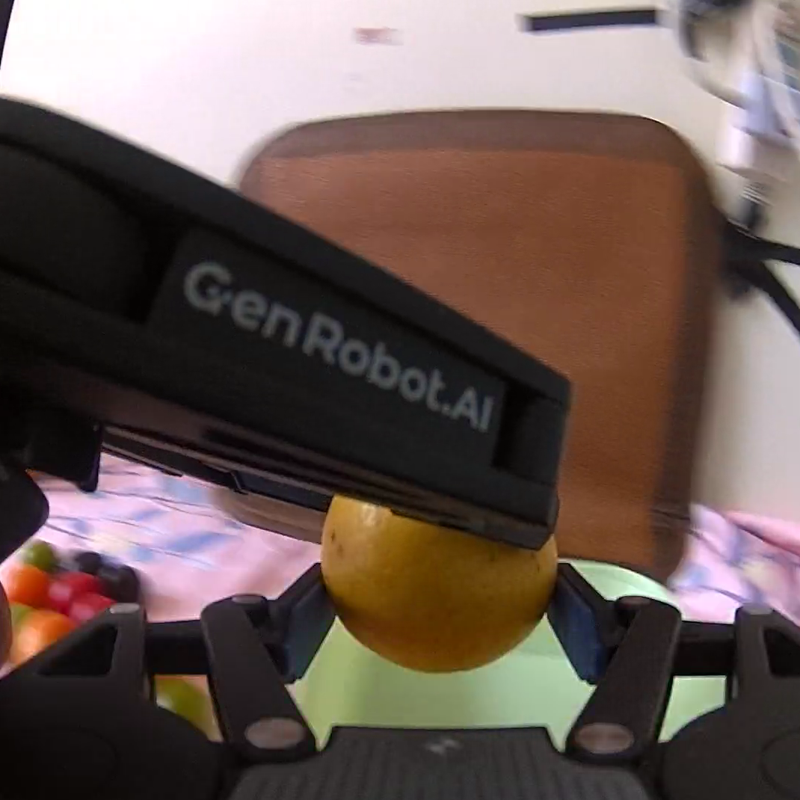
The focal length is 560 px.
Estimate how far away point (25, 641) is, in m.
0.187
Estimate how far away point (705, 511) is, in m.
0.404
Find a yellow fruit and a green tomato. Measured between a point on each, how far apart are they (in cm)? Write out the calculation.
Yellow fruit: pixel (433, 597), depth: about 10.8 cm
Green tomato: pixel (38, 554), depth: about 25.6 cm
Gap in the image plane: about 23.1 cm
Depth gap = 25.6 - 10.8 = 14.8 cm
Straight-line distance = sqrt(gap in the image plane^2 + depth gap^2) = sqrt(23.1^2 + 14.8^2) = 27.4 cm
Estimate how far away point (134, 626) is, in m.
0.078
